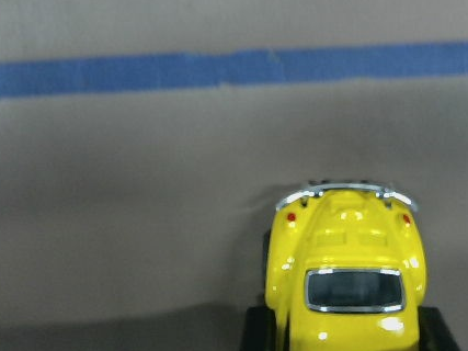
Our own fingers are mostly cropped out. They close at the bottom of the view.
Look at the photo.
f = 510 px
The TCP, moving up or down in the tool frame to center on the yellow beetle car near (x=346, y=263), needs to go 3.0 cm up.
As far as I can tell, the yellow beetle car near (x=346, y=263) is 13.9 cm from the camera.
